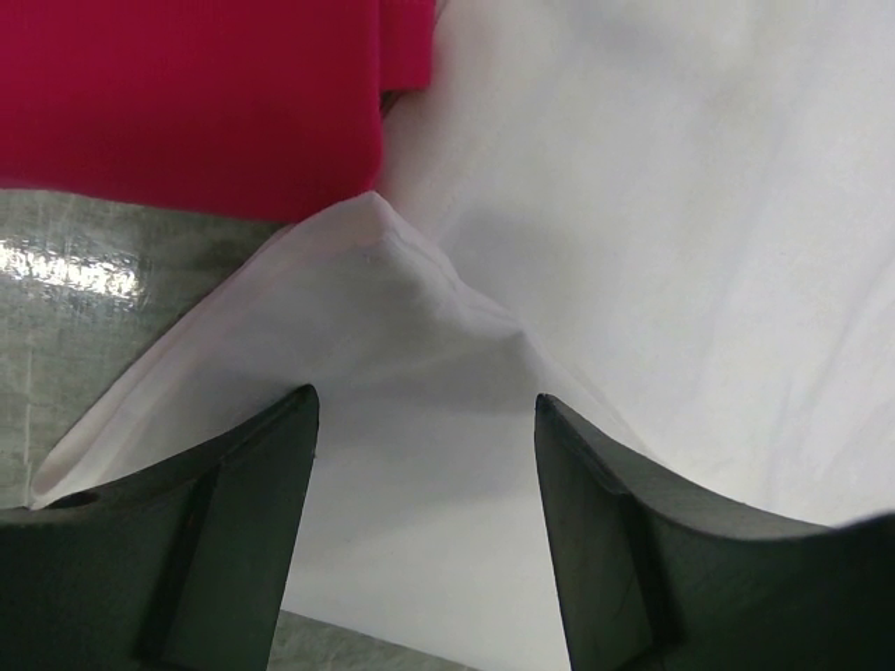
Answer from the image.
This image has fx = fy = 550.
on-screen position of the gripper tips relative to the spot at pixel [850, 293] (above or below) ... below
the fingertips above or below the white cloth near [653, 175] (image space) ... below
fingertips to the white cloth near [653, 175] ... 9.5cm
